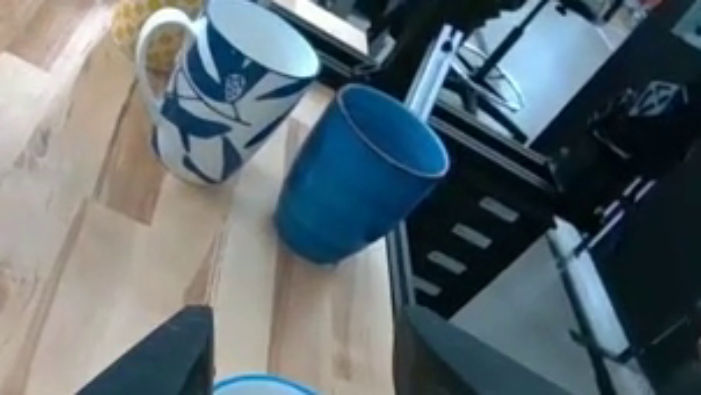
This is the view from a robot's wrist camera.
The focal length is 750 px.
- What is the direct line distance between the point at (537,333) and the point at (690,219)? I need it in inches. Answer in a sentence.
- Measured in 3D, the distance from the point at (537,333) to the point at (690,219) is 25.8 in.
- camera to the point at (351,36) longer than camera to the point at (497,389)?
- Yes
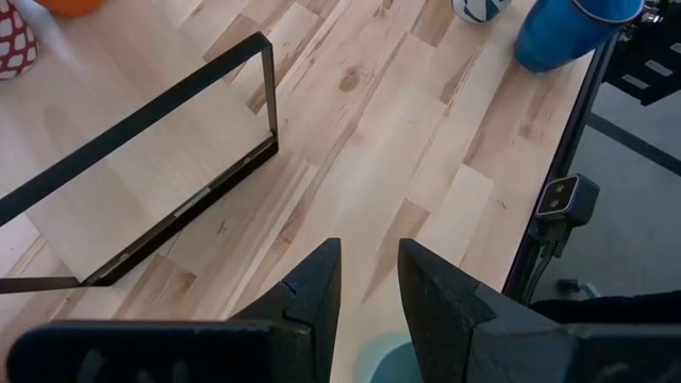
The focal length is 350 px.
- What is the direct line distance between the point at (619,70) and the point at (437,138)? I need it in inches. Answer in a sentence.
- Measured in 3D, the distance from the point at (619,70) to the point at (437,138) is 20.0 in.
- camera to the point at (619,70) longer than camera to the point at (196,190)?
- Yes
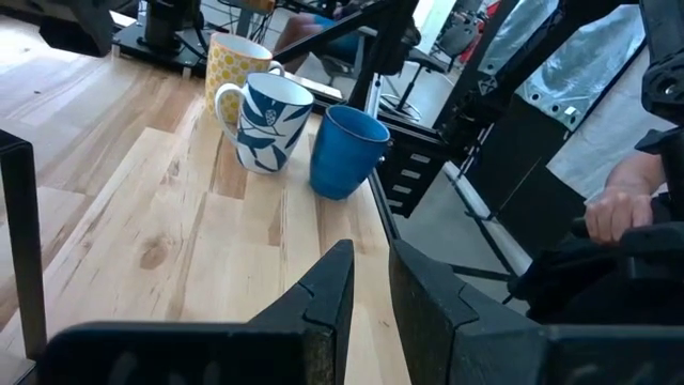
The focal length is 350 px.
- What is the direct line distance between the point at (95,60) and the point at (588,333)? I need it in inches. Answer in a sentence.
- Measured in 3D, the distance from the point at (95,60) to the point at (588,333) is 25.9 in.
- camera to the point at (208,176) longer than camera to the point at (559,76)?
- No
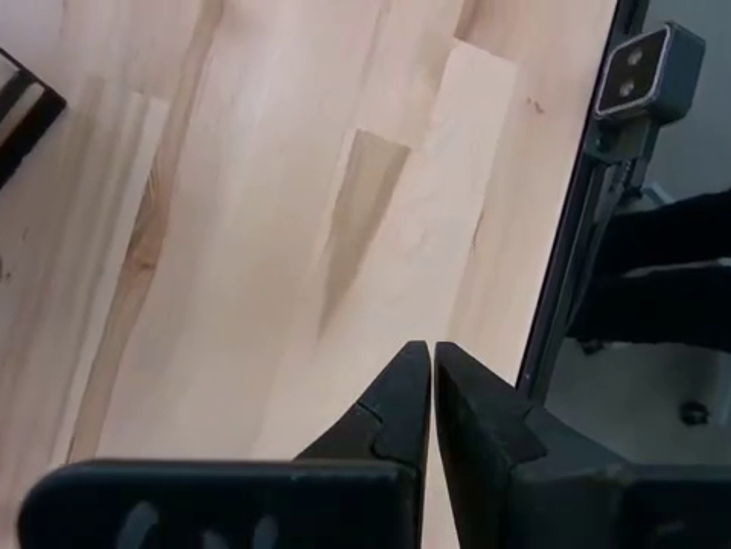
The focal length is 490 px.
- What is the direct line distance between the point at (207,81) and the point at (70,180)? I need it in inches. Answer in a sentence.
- Measured in 3D, the distance from the point at (207,81) to the point at (70,180) is 3.3 in.
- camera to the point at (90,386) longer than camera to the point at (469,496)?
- Yes
